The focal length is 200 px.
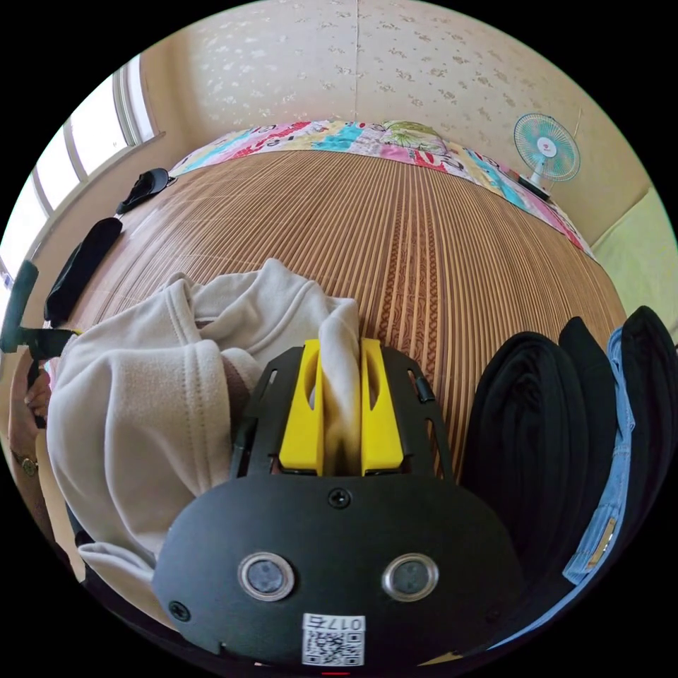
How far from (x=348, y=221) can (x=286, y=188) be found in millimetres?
210

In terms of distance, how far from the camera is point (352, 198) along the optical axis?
33.6 centimetres

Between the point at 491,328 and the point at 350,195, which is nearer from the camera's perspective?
the point at 491,328

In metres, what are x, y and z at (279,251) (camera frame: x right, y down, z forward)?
(-0.089, -0.137, 0.261)

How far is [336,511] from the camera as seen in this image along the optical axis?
0.137 feet

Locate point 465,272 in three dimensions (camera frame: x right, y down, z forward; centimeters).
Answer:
(19.2, -11.4, 25.9)

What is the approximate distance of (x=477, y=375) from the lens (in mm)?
197

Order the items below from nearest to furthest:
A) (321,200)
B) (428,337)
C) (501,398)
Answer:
1. (501,398)
2. (428,337)
3. (321,200)

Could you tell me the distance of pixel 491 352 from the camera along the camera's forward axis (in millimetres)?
209

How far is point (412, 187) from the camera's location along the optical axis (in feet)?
1.246

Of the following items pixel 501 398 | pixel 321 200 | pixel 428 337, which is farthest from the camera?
pixel 321 200

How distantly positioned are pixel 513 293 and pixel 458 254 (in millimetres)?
118

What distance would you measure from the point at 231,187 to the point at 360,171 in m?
0.351

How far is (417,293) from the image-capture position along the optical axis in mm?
239

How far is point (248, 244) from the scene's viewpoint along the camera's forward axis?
0.887ft

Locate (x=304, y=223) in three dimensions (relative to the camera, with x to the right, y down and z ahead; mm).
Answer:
(-62, -207, 293)

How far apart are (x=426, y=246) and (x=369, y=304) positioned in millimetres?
161

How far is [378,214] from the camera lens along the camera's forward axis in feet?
1.027

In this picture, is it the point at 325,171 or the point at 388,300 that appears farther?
the point at 325,171

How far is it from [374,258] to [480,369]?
0.658ft

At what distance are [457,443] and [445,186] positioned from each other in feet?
2.098

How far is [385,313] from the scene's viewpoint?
224 mm

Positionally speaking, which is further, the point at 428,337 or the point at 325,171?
the point at 325,171
